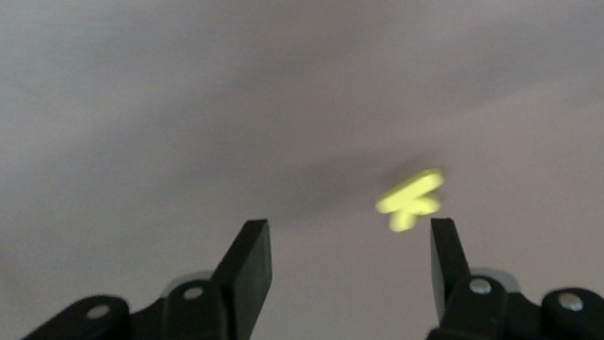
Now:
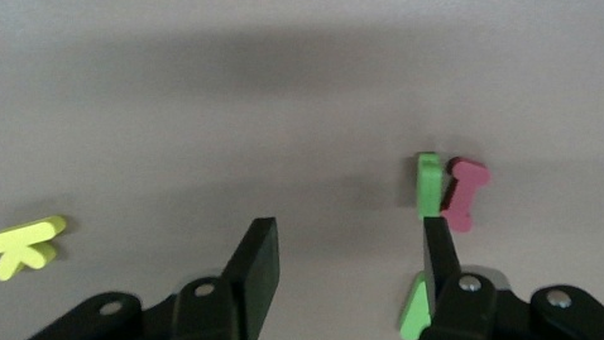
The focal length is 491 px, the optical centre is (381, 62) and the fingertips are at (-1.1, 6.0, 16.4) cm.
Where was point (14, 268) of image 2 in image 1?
[408, 219]
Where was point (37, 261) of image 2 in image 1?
[422, 209]
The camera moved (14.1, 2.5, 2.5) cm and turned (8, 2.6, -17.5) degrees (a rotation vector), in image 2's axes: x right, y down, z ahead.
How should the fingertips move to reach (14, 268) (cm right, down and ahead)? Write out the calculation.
In image 1: (408, 219)
Lens distortion: small
With the camera's turn undone = (408, 219) rotated by (-8, -2.6, 17.5) degrees = (325, 295)
Disparity in x = 325 - 14 = 311 px
Pixels from centre = 325 - 381 = -56 px
Depth = (focal length × move right - pixels from centre × move ahead) / disparity = (491 × 14.1 - (-56) × 2.5) / 311 = (6923.1 - (-140)) / 311 = 7063.1 / 311 = 22.7 cm
Right of the camera ≈ -17.2 cm
Down from the camera ≈ 9.6 cm
Offset = (right, down, depth) - fingertips = (-17.2, 9.6, 22.7) - (-1.1, 6.0, 16.4) = (-16.1, 3.6, 6.3) cm
Between the fingers? no
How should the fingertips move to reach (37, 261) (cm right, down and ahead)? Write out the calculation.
In image 1: (422, 209)
Lens distortion: small
With the camera's turn undone = (422, 209) rotated by (-8, -2.6, 17.5) degrees = (342, 289)
Disparity in x = 342 - 37 = 305 px
Pixels from centre = 342 - 381 = -39 px
Depth = (focal length × move right - pixels from centre × move ahead) / disparity = (491 × 14.1 - (-39) × 2.5) / 305 = (6923.1 - (-97.5)) / 305 = 7020.6 / 305 = 23.0 cm
Right of the camera ≈ -16.4 cm
Down from the camera ≈ 9.4 cm
Offset = (right, down, depth) - fingertips = (-16.4, 9.4, 23.0) - (-1.1, 6.0, 16.4) = (-15.3, 3.4, 6.6) cm
Between the fingers? no
